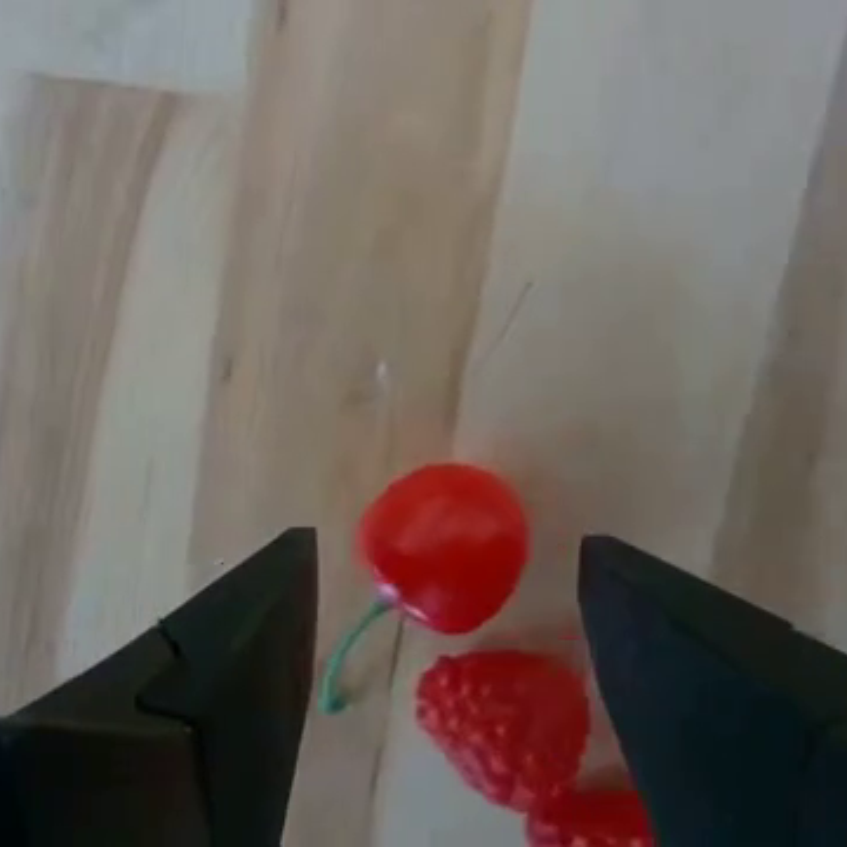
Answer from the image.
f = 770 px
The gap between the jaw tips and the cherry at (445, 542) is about 0.4 centimeters.
